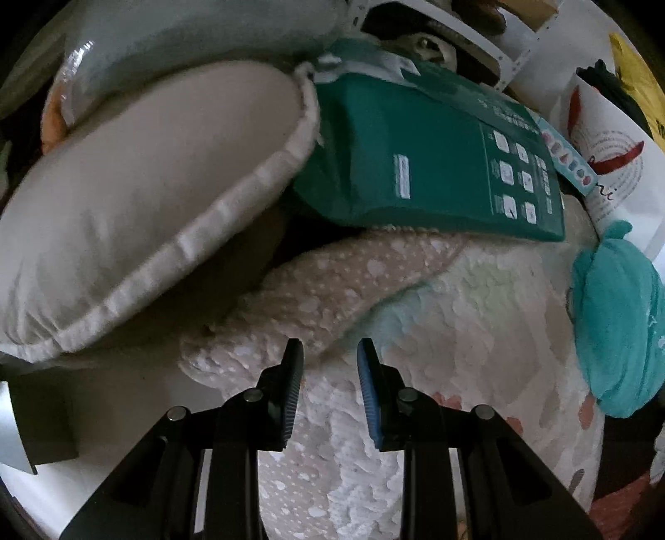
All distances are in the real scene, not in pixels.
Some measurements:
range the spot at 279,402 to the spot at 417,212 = 171 mm.
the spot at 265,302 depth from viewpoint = 179 mm.
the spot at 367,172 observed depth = 179 mm.
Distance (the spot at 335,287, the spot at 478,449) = 149 mm.
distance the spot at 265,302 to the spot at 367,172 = 122 mm.
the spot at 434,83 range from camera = 196 mm.
